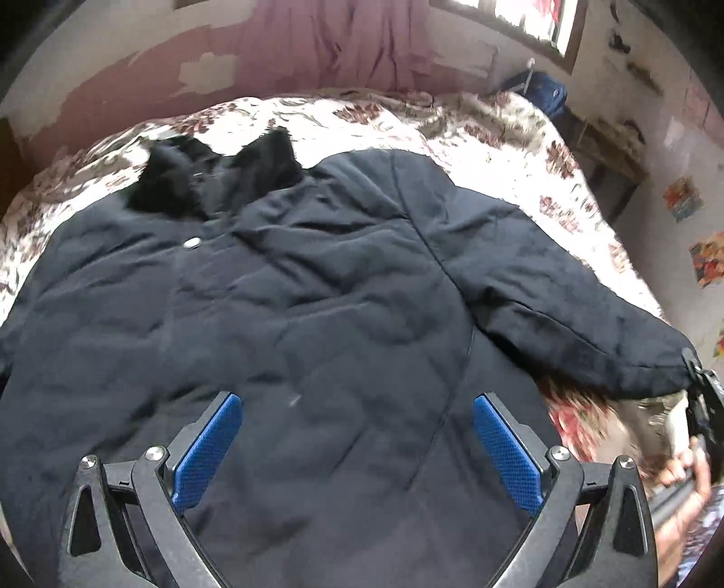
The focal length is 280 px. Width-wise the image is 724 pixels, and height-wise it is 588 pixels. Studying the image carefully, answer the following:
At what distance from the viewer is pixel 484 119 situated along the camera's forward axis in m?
0.73

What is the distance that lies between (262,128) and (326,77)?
0.46m

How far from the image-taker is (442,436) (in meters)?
0.17

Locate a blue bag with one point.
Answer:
(543, 91)

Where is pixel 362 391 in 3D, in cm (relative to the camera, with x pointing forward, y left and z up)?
(18.7, -0.3, -5.4)

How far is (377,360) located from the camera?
198mm

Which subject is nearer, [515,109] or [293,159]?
[293,159]

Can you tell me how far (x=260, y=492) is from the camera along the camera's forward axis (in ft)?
0.46

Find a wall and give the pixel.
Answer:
[113, 91]

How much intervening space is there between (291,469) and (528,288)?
0.711ft

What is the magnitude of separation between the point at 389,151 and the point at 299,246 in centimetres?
15.6

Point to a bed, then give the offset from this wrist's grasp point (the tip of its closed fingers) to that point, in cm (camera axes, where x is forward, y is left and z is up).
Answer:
(475, 136), offset (55.4, -36.8, 59.0)

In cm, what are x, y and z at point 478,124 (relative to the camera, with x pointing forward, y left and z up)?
(74.2, -42.3, 66.3)

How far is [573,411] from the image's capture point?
6.85 inches

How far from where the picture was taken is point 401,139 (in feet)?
1.51

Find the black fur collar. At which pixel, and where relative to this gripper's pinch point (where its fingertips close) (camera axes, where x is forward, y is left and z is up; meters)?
(217, 177), offset (0.157, 0.175, 0.206)

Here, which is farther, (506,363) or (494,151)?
(494,151)

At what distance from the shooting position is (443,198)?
0.26 m

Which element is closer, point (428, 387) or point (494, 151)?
point (428, 387)

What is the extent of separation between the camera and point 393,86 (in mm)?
748

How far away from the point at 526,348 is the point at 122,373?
31.0 centimetres
